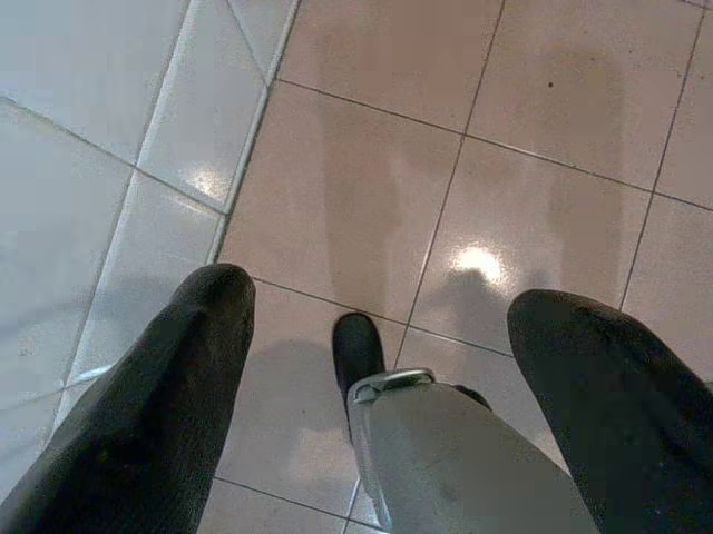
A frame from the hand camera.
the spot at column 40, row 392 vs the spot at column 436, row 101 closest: The spot at column 40, row 392
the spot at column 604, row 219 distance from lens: 638 millimetres
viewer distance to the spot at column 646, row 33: 638 millimetres
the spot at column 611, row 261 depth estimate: 638 millimetres
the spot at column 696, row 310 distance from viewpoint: 645 millimetres
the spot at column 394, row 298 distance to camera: 639 millimetres
